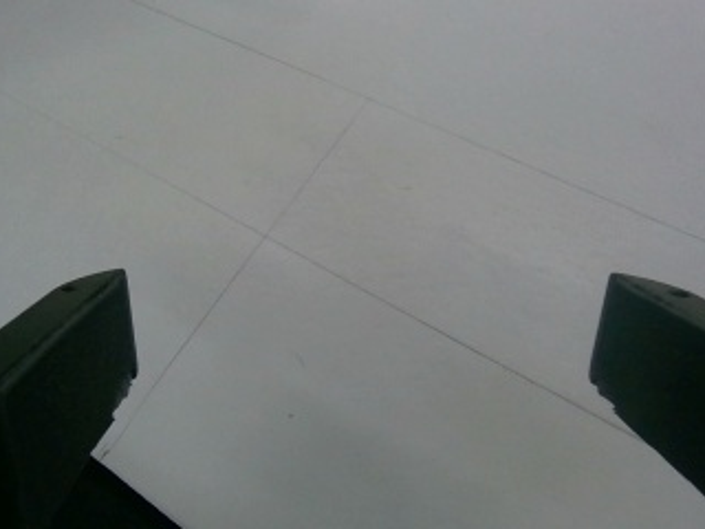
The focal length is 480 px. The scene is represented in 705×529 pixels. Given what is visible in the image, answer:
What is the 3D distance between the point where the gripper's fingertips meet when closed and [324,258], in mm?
95

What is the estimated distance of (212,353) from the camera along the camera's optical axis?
188 mm

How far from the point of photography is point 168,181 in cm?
22.2

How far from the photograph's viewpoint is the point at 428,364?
0.619 ft

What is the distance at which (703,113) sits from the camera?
0.243 metres

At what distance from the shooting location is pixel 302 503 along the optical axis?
0.548 ft

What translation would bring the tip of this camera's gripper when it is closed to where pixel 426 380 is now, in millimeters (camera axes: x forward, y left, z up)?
(74, -28, -38)

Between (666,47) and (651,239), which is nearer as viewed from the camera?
(651,239)

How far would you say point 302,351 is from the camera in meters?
0.190

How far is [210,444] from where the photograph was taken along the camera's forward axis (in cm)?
17.4

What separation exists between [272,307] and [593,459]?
0.131 m

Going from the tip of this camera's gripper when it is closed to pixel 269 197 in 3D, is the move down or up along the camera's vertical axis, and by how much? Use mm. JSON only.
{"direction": "up", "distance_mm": 37}

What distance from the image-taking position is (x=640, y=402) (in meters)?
0.088

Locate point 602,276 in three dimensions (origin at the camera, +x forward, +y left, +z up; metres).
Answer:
(0.206, -0.103, -0.005)

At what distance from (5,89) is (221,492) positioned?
24.0 centimetres

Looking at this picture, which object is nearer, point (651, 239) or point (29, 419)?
point (29, 419)

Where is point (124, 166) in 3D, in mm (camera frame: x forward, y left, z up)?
(226, 111, 48)

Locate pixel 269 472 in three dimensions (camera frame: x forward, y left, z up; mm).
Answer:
(171, 30, -75)

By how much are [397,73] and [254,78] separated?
76mm

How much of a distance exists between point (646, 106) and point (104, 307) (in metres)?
0.264

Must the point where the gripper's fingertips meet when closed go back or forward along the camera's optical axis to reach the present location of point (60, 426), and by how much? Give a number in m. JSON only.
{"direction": "back", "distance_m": 0.048}

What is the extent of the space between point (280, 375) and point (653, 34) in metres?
0.264

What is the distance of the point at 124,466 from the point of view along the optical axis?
17.0 cm

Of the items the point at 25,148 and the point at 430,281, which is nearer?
the point at 430,281

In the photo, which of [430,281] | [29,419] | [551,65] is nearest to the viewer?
[29,419]

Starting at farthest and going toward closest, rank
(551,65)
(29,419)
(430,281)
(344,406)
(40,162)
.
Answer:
1. (551,65)
2. (40,162)
3. (430,281)
4. (344,406)
5. (29,419)

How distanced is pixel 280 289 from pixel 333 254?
28 millimetres
